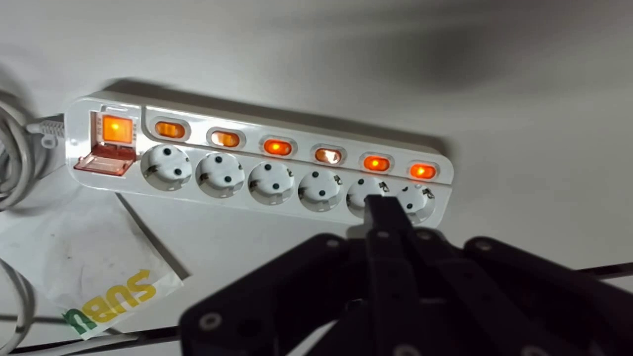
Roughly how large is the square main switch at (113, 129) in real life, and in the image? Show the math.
True size ≈ 2.3 cm
Edge pixels: (102, 128), (133, 131)
Size in the image = √((133 − 102)² + (131 − 128)²) = 31 px
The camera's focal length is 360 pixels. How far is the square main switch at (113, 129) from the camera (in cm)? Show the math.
Distance = focal length × true size ÷ size in the image = 360 × 2.3 ÷ 31 = 26.7 cm
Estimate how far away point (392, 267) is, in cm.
10.1
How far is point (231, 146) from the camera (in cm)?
29.0
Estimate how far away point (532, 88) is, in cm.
32.8
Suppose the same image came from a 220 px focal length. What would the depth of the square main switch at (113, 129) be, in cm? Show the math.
Distance = focal length × true size ÷ size in the image = 220 × 2.3 ÷ 31 = 16.3 cm
